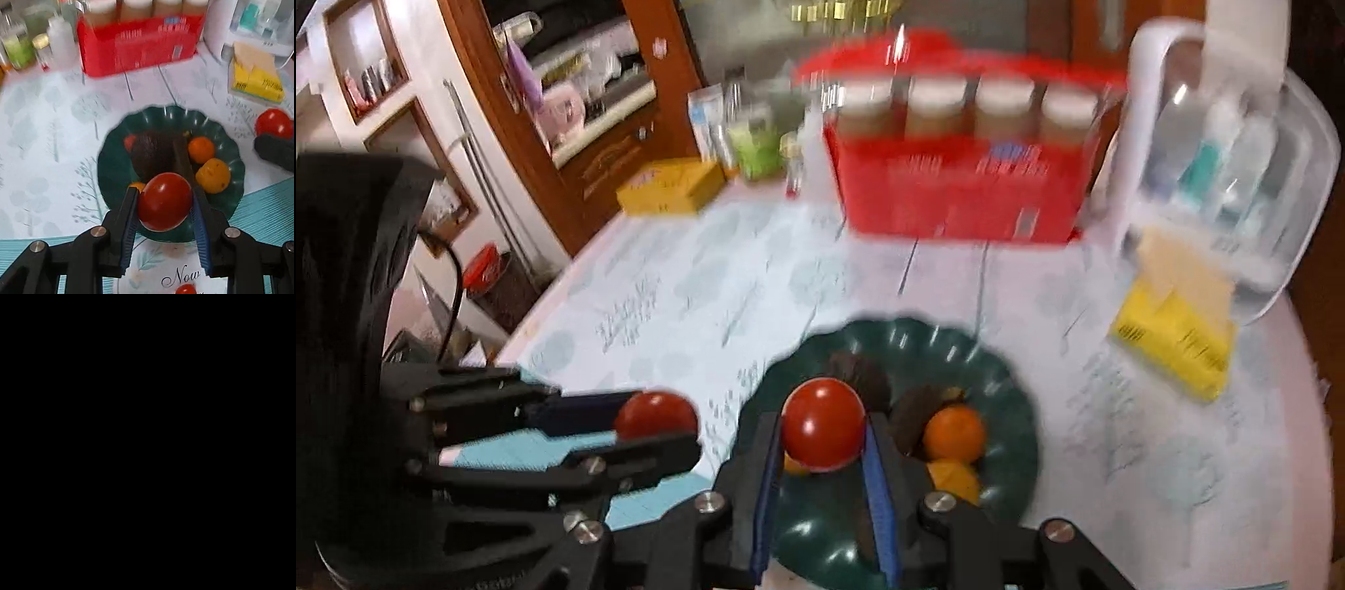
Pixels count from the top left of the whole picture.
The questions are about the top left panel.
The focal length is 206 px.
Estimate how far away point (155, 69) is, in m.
0.464
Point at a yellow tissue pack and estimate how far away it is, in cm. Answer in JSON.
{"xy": [256, 76], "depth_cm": 40.5}
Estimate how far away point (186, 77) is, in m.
0.462
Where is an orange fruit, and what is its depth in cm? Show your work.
Location: (202, 149)
Endpoints: (189, 156), (213, 142)
Apparent size = sqrt((213 - 189)^2 + (156 - 142)^2) = 28 px
Real size: about 4.4 cm
Distance from the camera = focal length * real size / apparent size = 206 * 4.4 / 28 = 32.4 cm
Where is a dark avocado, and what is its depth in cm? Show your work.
Location: (151, 155)
Endpoints: (131, 161), (173, 147)
Apparent size = sqrt((173 - 131)^2 + (161 - 147)^2) = 44 px
Real size: about 6.5 cm
Distance from the camera = focal length * real size / apparent size = 206 * 6.5 / 44 = 30.4 cm
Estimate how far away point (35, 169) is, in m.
0.309
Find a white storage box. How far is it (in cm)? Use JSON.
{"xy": [266, 13], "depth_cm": 41.5}
